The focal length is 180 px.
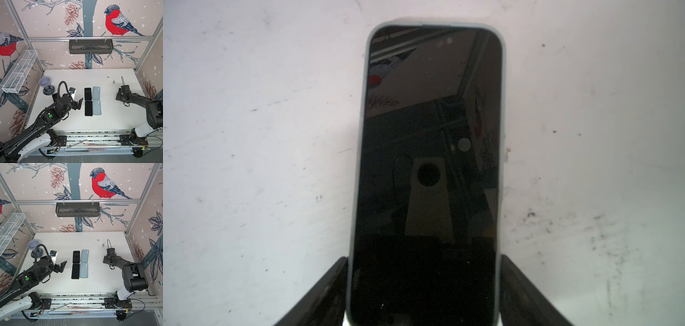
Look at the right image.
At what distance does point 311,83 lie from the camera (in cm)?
11.0

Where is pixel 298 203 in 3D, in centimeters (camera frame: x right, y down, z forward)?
(-7.3, 2.4, 10.7)

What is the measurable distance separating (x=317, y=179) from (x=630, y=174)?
17.9 centimetres

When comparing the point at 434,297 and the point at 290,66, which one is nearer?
the point at 434,297

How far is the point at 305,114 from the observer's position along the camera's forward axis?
0.109 meters

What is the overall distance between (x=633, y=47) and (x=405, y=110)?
0.447 feet

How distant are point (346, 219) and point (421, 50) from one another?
0.100 m

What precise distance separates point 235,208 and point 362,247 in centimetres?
8.2

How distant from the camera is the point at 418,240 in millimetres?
94

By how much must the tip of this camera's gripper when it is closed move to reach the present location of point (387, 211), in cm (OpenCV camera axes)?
(-1.7, -2.5, 0.2)

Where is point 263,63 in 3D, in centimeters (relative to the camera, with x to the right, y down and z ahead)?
(-9.7, -5.5, 11.1)

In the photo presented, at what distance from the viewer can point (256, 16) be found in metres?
0.113

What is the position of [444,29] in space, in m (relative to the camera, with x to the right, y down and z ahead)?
(0.012, -0.069, 0.104)

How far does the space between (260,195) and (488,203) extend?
0.131 m

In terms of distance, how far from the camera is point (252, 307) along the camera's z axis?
10.5 centimetres

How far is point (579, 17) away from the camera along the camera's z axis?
0.107m

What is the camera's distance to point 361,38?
11.1 cm

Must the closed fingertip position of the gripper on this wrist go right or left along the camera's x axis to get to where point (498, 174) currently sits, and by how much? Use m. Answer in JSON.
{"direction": "right", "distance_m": 0.041}

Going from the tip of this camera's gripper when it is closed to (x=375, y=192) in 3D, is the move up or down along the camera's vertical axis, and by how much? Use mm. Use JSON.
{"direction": "up", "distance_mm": 34}

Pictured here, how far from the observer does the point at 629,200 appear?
10.3cm

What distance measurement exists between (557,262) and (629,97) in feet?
0.318

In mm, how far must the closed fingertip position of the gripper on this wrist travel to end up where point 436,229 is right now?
19

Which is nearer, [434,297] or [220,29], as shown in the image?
[434,297]

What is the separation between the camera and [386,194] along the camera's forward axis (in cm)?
9.7
